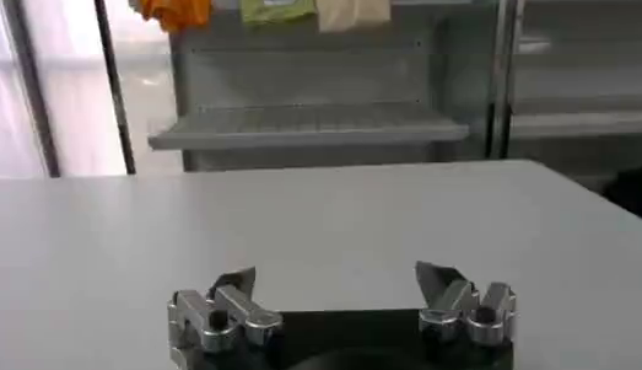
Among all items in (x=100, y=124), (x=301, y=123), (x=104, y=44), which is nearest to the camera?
(x=104, y=44)

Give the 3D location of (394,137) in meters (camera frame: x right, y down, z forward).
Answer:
(0.205, -0.133, 1.130)

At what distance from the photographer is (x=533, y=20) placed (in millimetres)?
1379

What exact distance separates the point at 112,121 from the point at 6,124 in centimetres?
48.7

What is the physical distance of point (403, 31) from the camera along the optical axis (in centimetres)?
139.5

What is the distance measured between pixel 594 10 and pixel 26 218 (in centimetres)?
168.9

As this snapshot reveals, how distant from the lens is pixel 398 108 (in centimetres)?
137.7

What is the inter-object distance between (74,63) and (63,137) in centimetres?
32.4

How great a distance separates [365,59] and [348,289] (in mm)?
1232

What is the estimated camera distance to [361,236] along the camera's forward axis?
0.403 meters

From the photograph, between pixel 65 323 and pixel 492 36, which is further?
pixel 492 36

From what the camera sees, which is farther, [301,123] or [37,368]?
[301,123]

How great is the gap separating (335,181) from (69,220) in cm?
32.6

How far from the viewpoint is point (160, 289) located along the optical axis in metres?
0.329

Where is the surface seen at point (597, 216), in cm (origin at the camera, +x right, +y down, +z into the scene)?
(29.5, 3.4, 42.4)

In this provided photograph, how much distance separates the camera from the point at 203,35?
1.402 metres

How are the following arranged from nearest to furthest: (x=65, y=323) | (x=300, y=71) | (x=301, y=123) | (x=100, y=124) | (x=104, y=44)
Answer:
(x=65, y=323) < (x=104, y=44) < (x=301, y=123) < (x=300, y=71) < (x=100, y=124)

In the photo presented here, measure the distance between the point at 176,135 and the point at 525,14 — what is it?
1.212m

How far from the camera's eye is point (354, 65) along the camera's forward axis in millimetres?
1434

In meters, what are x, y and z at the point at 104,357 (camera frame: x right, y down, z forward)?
(-0.138, 0.109, 0.258)

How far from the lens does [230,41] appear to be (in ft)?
4.624

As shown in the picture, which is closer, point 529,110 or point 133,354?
point 133,354

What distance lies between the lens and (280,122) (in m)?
1.256
